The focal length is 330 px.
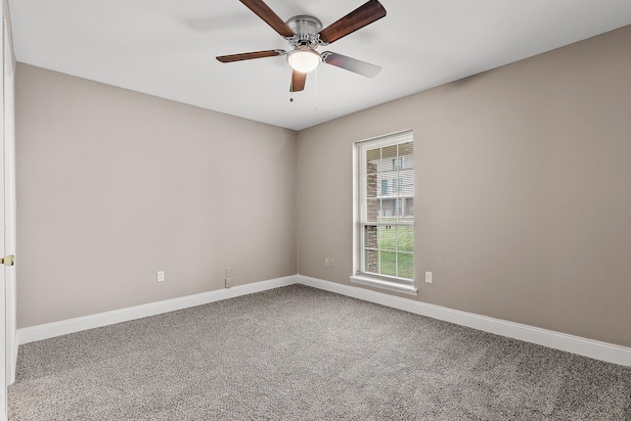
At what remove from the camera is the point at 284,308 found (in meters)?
3.88

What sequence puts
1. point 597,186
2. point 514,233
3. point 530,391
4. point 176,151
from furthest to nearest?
point 176,151, point 514,233, point 597,186, point 530,391

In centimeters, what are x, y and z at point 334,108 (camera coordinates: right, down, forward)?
(25, -130, 420)

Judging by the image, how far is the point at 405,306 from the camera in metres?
3.75

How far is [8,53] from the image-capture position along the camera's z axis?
7.67 ft

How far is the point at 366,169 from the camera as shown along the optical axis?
14.4 feet

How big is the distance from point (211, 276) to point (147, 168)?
1.52 meters

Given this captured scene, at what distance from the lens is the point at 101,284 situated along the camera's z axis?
3.33 m

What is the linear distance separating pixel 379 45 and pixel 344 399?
8.56ft

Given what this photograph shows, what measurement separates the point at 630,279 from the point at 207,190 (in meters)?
4.15

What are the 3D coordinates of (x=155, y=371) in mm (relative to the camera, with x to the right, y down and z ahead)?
(-1144, 1156, 2359)

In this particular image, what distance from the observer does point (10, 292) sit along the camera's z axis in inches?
93.3

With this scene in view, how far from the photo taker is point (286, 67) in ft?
10.0

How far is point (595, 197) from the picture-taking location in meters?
2.52

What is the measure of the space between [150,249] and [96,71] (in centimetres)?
185

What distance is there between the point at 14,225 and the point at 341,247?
340cm

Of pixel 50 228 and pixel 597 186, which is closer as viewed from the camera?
pixel 597 186

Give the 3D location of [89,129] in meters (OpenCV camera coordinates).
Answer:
(-2.24, -0.81, 3.28)

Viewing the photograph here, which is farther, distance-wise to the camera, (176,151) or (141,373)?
(176,151)

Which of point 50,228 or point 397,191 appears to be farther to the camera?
point 397,191

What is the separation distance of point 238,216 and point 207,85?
174 cm

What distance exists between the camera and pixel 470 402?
1943mm

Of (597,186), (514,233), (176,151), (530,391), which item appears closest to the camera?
(530,391)
